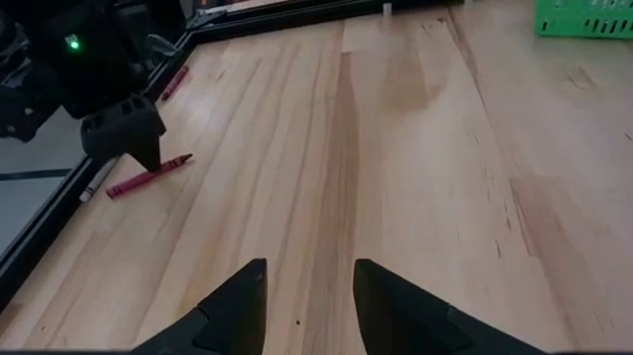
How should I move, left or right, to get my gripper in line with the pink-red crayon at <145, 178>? Left
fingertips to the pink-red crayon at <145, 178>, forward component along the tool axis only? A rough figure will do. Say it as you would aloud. Twenty-eight centimetres
